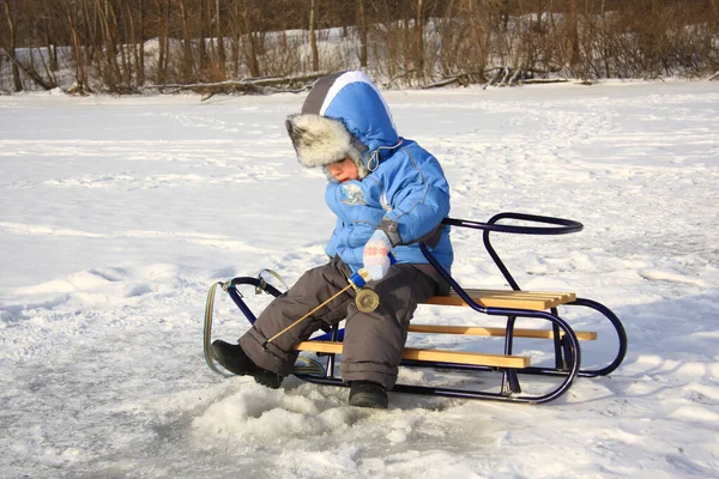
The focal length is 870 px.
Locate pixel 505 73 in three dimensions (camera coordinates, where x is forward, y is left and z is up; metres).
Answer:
(24.89, -4.15, 4.73)

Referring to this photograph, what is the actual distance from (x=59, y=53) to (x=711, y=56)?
2701cm

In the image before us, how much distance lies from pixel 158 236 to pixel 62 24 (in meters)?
35.1

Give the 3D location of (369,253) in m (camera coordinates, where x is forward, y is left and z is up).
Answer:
(3.02, -0.04, -0.05)

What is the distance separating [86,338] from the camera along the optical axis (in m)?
4.14

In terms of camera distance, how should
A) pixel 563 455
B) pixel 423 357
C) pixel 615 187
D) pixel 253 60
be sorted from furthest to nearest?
pixel 253 60
pixel 615 187
pixel 423 357
pixel 563 455

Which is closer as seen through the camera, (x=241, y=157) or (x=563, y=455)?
(x=563, y=455)

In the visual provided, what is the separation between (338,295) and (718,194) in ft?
18.3

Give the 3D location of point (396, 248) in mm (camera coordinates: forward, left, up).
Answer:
(3373, -141, -35)

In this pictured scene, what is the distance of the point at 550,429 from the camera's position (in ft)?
9.47

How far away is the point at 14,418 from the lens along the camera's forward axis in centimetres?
314

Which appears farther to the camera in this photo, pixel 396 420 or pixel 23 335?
pixel 23 335

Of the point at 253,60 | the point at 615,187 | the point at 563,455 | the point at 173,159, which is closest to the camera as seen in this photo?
the point at 563,455

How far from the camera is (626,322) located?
4293 millimetres

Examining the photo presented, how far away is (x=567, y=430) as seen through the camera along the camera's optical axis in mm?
2859

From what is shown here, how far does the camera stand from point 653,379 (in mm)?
3455

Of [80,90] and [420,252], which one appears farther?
[80,90]

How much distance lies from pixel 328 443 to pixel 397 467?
12.6 inches

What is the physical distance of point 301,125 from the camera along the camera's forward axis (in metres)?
3.36

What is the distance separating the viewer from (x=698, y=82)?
876 inches

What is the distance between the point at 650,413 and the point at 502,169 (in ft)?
22.9

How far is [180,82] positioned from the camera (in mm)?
30141

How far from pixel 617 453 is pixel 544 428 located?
1.05ft
